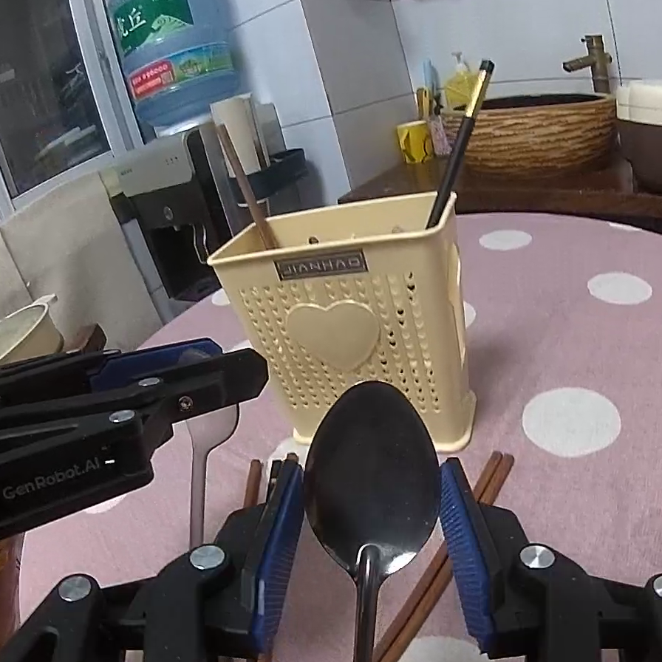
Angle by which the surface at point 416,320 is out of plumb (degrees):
5
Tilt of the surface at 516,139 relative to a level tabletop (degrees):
80
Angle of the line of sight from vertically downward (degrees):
61
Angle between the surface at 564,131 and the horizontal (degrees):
80
